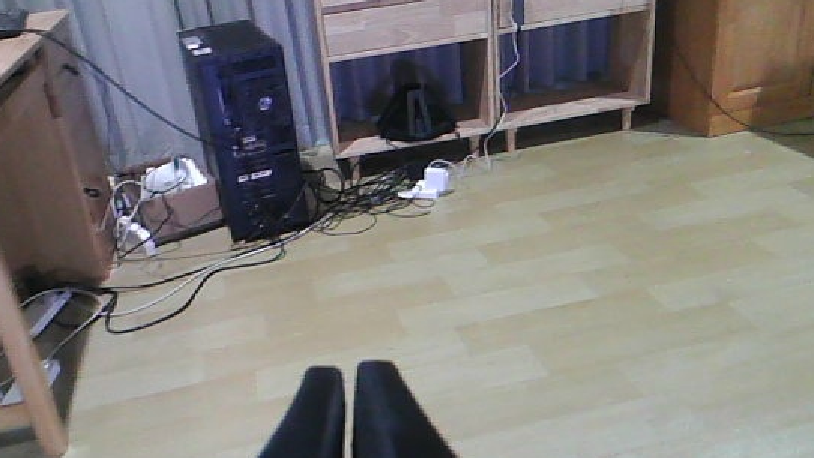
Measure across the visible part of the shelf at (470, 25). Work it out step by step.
Real size ≈ 117.4 cm
Opposite edges: (320, 33), (653, 16)
Size in pixels = √((653 − 320)² + (33 − 16)²) = 333 px
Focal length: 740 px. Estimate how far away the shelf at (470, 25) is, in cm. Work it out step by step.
Depth = focal length × real size / size in pixels = 740 × 117.4 / 333 = 260.9 cm
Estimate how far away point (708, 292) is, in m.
1.772
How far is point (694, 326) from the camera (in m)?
1.653
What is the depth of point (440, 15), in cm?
244.7
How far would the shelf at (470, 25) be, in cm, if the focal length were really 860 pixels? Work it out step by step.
Depth = focal length × real size / size in pixels = 860 × 117.4 / 333 = 303.2 cm
